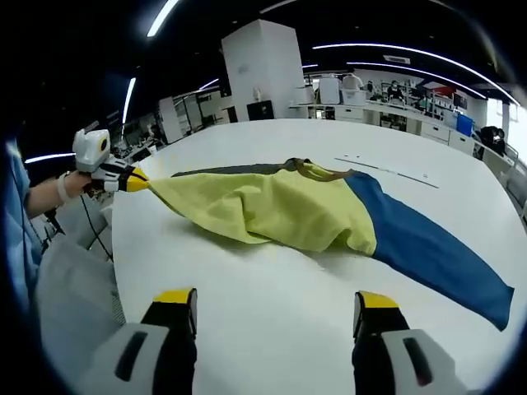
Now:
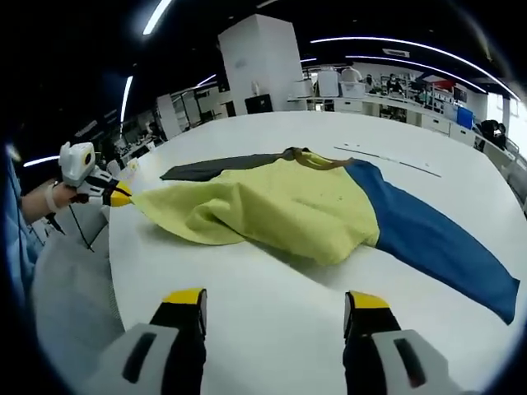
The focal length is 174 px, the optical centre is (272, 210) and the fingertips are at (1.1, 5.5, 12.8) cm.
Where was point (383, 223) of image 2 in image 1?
[380, 234]
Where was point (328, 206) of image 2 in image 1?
[328, 215]
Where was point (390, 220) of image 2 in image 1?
[387, 231]
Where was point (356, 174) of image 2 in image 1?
[355, 186]
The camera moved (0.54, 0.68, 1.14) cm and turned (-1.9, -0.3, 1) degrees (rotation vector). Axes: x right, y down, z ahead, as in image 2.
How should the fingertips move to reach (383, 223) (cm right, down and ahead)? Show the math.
Match in image 1: (380, 234)
Lens distortion: too large to triangulate
Estimated depth: about 19.3 cm
Right of the camera: about 14.4 cm
Down from the camera: about 1.7 cm
Offset = (right, down, depth) - fingertips = (14.4, 1.7, 19.3) - (1.1, 5.5, 12.8) = (13.3, -3.8, 6.5) cm
Between the fingers? no
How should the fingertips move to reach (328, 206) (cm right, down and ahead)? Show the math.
Match in image 1: (328, 215)
Lens distortion: small
Without the rotation = (328, 215) rotated by (1.9, 0.3, -1) degrees = (329, 208)
Parallax in y = 208 - 206 = 2 px, too small to triangulate
Estimated depth: about 23.6 cm
Right of the camera: about 7.8 cm
Down from the camera: about -0.6 cm
Offset = (right, down, depth) - fingertips = (7.8, -0.6, 23.6) - (1.1, 5.5, 12.8) = (6.7, -6.1, 10.8) cm
Between the fingers? no
